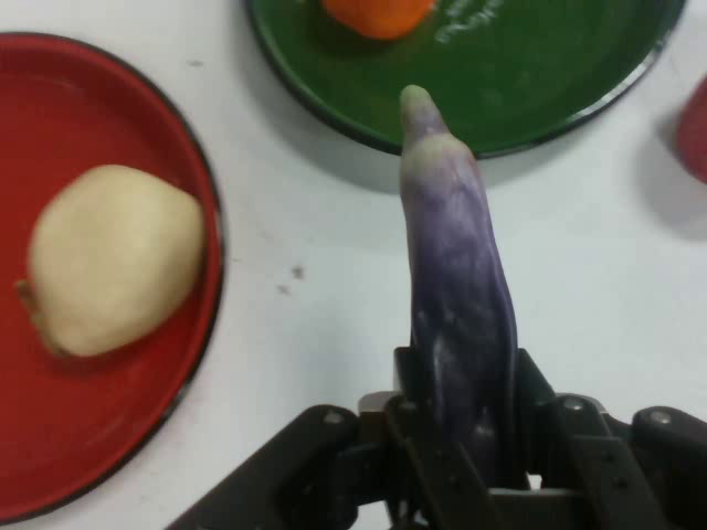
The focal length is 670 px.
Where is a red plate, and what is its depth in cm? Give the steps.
Location: (77, 443)
Opposite edges: (112, 57), (112, 473)
Span in the image = 473 − 57 = 416 px
Real span ≈ 20.2 cm
Distance from the camera = focal length × real span ÷ span in the image = 670 × 20.2 ÷ 416 = 32.5 cm
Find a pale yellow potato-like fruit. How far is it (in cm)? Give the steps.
Location: (112, 260)
Opposite edges: (65, 354), (154, 176)
Span in the image = √((154 − 65)² + (354 − 176)²) = 199 px
Real span ≈ 8.9 cm
Distance from the camera = focal length × real span ÷ span in the image = 670 × 8.9 ÷ 199 = 30.0 cm
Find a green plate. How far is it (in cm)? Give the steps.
Location: (520, 88)
Opposite edges: (280, 78), (639, 78)
Span in the image = 639 − 280 = 359 px
Real span ≈ 17.3 cm
Distance from the camera = focal length × real span ÷ span in the image = 670 × 17.3 ÷ 359 = 32.3 cm
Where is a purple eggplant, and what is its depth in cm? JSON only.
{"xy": [457, 272], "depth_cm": 16.0}
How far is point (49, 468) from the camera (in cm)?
32.2
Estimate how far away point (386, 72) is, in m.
0.353
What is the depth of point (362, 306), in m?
0.340
